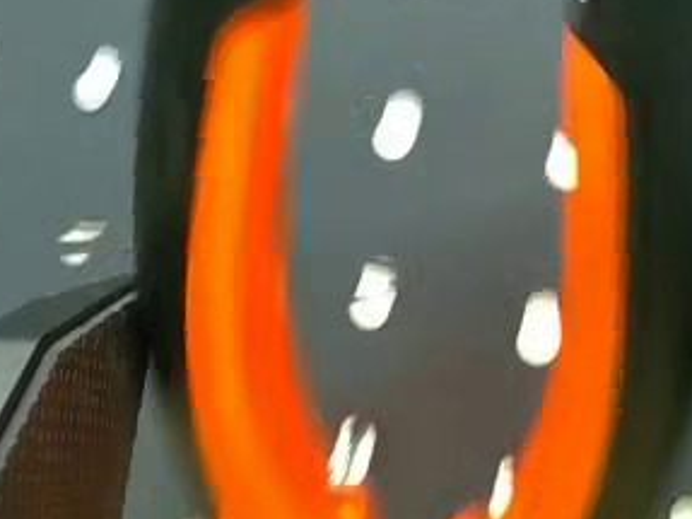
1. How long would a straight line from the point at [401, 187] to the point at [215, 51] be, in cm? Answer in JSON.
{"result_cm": 5.6}
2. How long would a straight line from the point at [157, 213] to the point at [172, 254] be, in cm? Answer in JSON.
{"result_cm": 0.4}
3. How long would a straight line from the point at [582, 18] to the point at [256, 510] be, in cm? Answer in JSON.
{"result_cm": 5.3}
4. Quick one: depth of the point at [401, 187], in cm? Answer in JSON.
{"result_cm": 13.1}
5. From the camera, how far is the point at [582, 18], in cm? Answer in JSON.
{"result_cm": 8.6}
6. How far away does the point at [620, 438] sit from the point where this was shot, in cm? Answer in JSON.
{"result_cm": 8.5}
